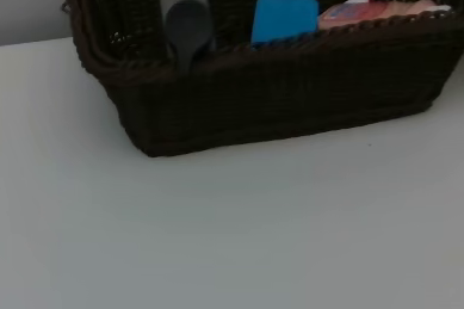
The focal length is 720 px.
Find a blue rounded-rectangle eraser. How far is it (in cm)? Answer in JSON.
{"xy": [285, 14], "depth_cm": 58.3}
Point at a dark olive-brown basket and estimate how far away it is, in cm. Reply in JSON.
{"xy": [375, 70], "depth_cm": 50.8}
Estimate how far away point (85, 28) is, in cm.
50.8
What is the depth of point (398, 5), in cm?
55.6
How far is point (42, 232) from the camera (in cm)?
51.9
